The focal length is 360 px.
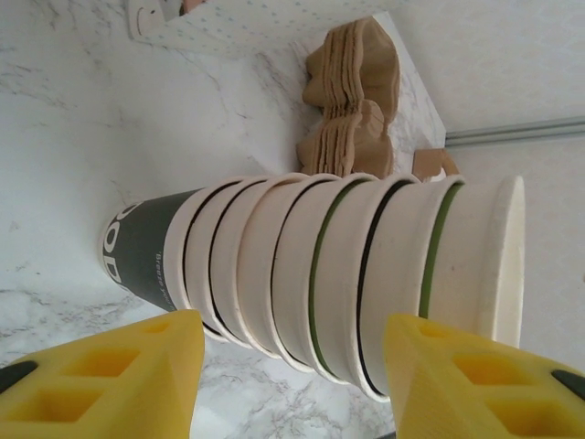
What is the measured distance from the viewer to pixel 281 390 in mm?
395

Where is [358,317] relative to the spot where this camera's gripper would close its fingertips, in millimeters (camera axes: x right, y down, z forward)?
(19, 0, 12)

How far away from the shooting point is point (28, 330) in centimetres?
20.6

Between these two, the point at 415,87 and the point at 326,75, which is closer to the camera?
the point at 326,75

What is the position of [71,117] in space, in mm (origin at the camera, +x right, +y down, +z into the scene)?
(-138, -63, 223)

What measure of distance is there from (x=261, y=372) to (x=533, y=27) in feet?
2.306

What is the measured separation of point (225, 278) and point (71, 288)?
14.0 centimetres

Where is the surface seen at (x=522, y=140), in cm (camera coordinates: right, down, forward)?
(57.4, -19.2, 87.9)

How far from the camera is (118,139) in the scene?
0.809 ft

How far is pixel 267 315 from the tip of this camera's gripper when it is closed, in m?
0.037

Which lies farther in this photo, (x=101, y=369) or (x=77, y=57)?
(x=77, y=57)

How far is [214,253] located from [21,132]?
0.483 ft

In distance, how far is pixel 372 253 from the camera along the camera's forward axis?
10.7 centimetres

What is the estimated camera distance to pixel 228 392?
0.332 meters

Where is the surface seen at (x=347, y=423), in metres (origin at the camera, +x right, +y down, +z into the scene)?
(0.083, 0.302, 0.521)

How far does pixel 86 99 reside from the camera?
0.230m

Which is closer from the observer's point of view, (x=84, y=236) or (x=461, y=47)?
(x=84, y=236)

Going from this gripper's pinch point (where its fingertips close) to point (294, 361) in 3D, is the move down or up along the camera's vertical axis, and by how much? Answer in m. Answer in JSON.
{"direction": "down", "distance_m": 0.026}

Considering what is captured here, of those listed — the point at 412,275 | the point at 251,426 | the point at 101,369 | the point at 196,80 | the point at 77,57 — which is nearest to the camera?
the point at 101,369

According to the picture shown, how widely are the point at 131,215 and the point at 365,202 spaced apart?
6.10 inches

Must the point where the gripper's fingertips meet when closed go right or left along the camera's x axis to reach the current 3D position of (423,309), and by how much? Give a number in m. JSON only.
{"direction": "right", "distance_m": 0.035}

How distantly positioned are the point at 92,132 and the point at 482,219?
0.770 ft

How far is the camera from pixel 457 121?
3.001 ft

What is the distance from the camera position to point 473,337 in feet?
0.248

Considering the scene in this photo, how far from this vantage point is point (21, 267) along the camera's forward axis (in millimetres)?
203

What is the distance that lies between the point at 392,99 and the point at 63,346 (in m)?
0.421

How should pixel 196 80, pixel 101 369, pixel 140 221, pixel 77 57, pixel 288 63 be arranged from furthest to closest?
1. pixel 288 63
2. pixel 196 80
3. pixel 77 57
4. pixel 140 221
5. pixel 101 369
